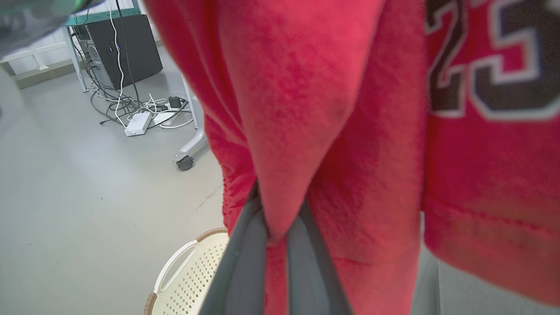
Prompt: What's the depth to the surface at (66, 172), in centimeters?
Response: 89 centimeters

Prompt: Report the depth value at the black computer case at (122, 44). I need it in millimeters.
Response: 1475 millimeters

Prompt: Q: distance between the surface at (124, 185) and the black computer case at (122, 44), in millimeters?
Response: 1221 millimeters

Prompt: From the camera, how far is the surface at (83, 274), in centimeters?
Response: 56 centimeters

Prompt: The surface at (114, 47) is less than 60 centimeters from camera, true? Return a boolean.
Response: false

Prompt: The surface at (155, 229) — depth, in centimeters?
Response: 67 centimeters

